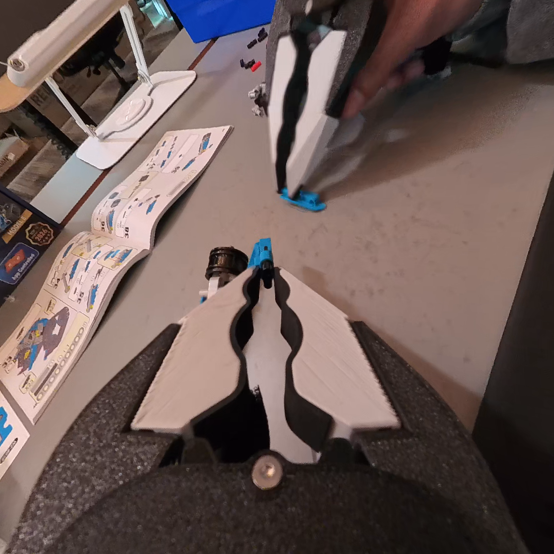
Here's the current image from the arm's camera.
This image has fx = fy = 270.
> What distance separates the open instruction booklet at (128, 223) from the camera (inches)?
The camera is 12.0 inches from the open instruction booklet at (128, 223).
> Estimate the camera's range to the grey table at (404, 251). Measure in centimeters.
The depth is 18.3 centimeters.
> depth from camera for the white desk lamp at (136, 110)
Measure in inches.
Close to 18.8 inches.
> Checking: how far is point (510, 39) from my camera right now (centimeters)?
20.3 centimeters or so.
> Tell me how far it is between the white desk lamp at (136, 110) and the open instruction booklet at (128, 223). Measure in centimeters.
Around 28.7 centimeters.
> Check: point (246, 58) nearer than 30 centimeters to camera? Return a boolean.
False
